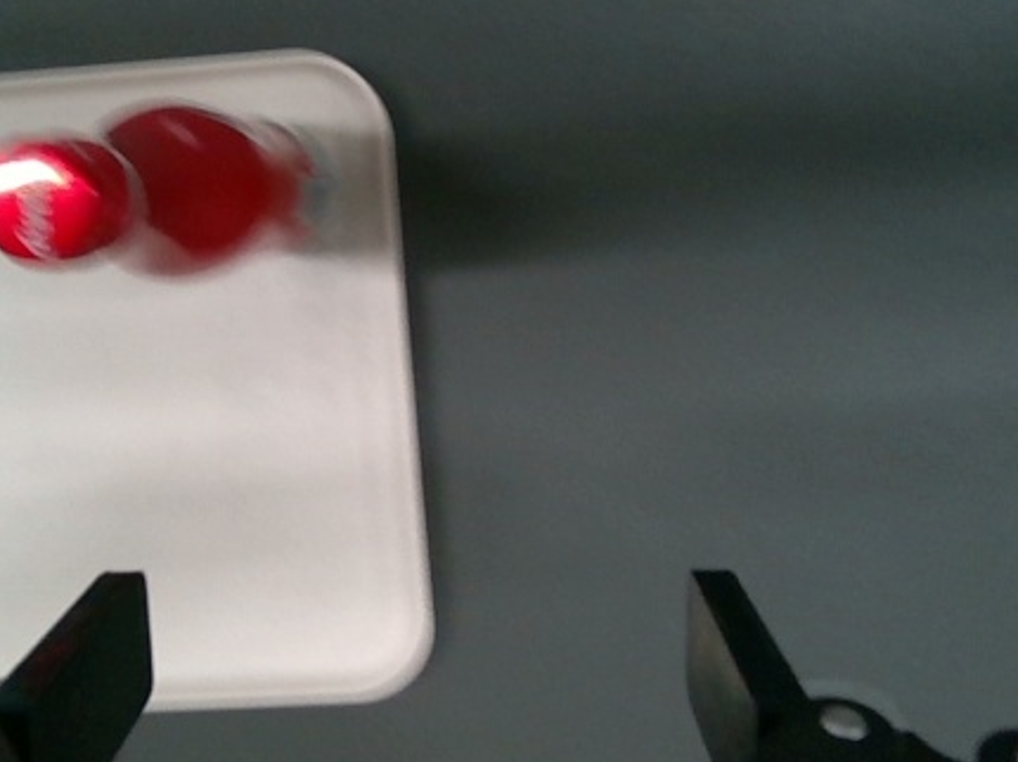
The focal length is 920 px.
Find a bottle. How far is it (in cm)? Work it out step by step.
Pixel: (183, 190)
Opposite edges: (128, 116), (163, 273)
Apparent span = √((163 − 128)² + (273 − 116)²) = 161 px
Actual span ≈ 4.1 cm
Depth = focal length × actual span ÷ apparent span = 920 × 4.1 ÷ 161 = 23.4 cm
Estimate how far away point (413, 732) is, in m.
0.392
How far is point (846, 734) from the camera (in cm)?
9.2
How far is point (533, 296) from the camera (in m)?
0.369
